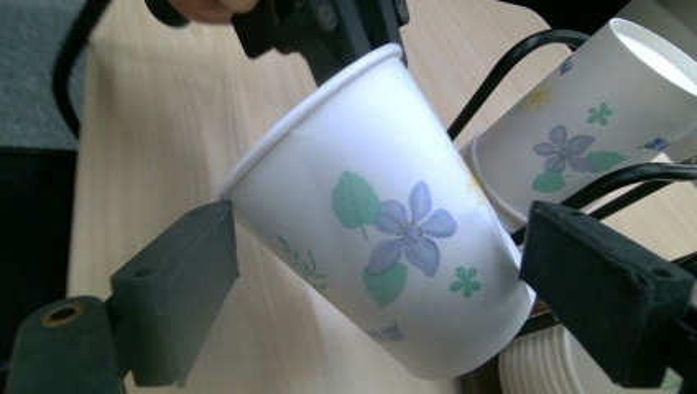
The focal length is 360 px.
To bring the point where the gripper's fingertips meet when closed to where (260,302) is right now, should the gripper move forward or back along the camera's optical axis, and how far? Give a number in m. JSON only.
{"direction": "forward", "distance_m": 0.070}

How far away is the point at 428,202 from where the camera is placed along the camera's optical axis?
0.313 ft

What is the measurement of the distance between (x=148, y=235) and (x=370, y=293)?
0.138 m

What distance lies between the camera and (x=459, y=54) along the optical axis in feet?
1.335

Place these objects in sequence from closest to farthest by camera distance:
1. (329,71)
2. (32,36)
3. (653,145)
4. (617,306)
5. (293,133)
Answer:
(617,306)
(293,133)
(329,71)
(653,145)
(32,36)

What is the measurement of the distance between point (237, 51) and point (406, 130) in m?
0.238

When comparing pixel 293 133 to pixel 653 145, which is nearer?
pixel 293 133

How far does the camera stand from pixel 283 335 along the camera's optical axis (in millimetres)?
177

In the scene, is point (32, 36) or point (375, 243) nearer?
point (375, 243)

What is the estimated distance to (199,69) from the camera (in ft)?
0.852

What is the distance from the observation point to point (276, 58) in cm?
29.6

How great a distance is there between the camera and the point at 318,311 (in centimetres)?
19.0

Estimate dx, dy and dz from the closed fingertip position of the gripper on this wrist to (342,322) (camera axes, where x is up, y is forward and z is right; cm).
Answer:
(-5.8, 7.8, -1.1)

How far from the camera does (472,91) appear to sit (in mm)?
372

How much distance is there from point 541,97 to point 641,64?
0.039 metres

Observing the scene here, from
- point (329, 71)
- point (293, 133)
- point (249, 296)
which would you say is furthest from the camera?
point (249, 296)

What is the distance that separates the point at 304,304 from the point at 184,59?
198 millimetres

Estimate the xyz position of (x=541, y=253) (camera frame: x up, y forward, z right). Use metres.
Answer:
(-0.013, 0.085, 0.047)

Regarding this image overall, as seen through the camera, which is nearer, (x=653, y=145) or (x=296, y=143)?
(x=296, y=143)

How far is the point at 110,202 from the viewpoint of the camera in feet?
0.613

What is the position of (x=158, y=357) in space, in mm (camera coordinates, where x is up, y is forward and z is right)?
(-29, 64, -34)

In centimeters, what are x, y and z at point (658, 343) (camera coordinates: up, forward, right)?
(-2.5, 6.1, 5.4)

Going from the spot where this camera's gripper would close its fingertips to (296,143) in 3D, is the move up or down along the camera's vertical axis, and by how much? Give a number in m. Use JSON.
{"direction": "up", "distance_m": 0.021}

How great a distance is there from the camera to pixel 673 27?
1260mm

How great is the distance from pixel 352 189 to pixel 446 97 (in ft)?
0.957

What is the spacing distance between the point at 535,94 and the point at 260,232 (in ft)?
0.488

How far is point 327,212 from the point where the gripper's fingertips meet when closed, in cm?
2.4
